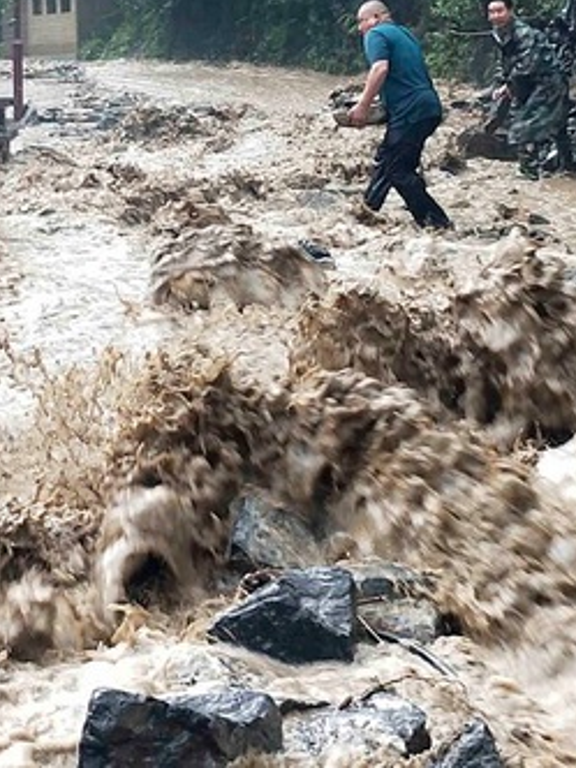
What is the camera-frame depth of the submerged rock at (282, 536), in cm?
433.2
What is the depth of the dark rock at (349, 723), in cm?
312.3
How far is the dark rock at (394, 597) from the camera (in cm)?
385.5
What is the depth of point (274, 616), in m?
3.580
